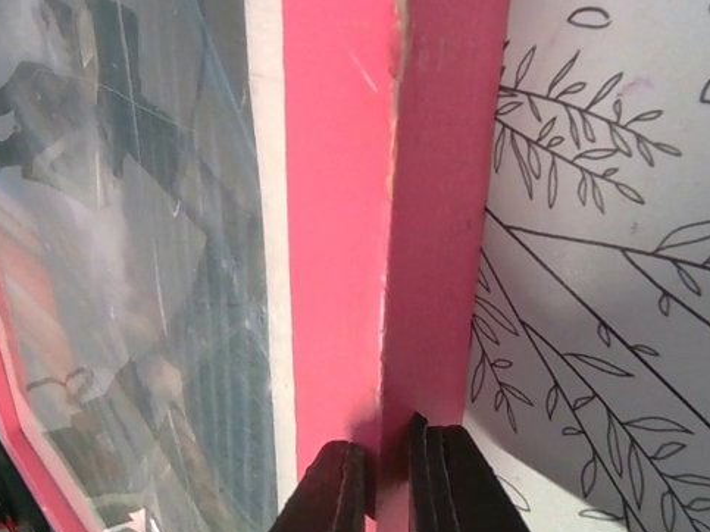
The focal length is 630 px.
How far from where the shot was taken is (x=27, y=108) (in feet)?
0.687

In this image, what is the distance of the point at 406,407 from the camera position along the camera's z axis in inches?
3.58

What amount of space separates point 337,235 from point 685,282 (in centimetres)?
4.4

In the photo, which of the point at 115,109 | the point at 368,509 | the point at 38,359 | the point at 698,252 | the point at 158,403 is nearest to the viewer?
the point at 698,252

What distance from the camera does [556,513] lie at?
0.094m

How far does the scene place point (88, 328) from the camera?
0.237m

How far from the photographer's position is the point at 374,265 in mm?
83

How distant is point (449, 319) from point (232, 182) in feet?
0.185

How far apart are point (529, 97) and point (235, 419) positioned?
11.8 centimetres

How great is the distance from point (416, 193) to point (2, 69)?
0.195m

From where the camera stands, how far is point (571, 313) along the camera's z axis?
8.2cm

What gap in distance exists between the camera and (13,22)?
0.192 m

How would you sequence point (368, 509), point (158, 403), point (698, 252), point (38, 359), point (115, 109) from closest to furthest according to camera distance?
point (698, 252) < point (368, 509) < point (115, 109) < point (158, 403) < point (38, 359)

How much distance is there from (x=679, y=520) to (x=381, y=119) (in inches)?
2.47

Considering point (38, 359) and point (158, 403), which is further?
point (38, 359)

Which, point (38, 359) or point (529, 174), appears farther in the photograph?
point (38, 359)

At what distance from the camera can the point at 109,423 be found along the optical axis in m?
0.255

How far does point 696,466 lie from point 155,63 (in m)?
0.123

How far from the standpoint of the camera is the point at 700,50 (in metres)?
0.061

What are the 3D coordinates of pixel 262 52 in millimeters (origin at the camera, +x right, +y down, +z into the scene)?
(-15, -35, 103)

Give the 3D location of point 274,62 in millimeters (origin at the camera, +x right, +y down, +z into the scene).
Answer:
(-13, -33, 102)

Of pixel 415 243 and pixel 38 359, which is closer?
pixel 415 243

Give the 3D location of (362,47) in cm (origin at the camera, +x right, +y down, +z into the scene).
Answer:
(0.1, -2.6, 7.5)
